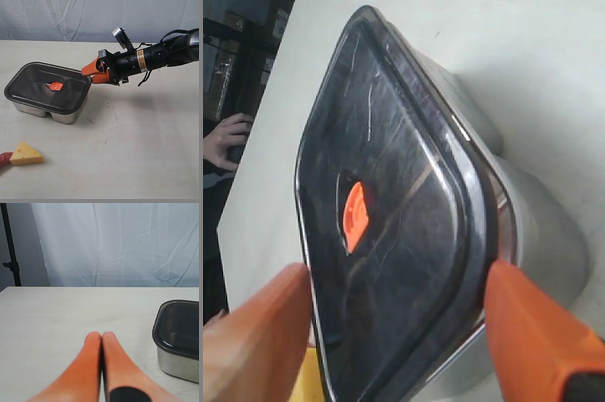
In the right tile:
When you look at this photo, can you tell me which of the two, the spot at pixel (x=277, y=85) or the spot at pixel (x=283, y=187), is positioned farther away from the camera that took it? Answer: the spot at pixel (x=277, y=85)
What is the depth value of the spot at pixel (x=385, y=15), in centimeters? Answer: 41.6 centimeters
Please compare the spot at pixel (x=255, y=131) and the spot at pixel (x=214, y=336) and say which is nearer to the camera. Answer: the spot at pixel (x=214, y=336)
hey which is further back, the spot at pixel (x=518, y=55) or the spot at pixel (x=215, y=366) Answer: the spot at pixel (x=518, y=55)
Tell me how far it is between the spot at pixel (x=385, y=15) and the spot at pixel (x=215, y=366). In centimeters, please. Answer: 41.0 centimeters
